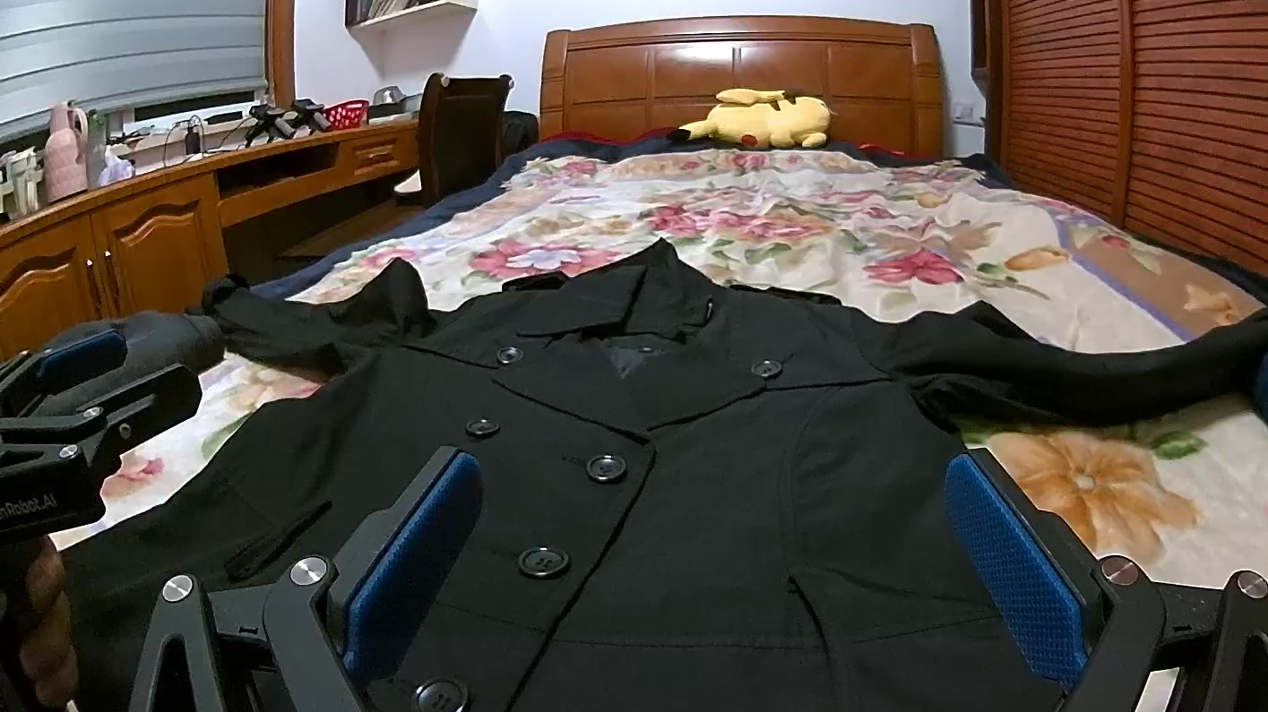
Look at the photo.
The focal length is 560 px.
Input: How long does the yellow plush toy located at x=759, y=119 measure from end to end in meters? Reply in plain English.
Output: I'd say 0.37 m.
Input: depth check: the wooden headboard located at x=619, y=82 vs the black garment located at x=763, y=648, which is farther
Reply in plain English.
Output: The wooden headboard.
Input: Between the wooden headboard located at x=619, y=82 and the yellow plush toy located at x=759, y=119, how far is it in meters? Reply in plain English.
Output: Straight line: 0.56 m.
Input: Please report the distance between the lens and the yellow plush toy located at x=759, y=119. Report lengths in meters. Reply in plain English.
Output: It's about 1.64 m away.
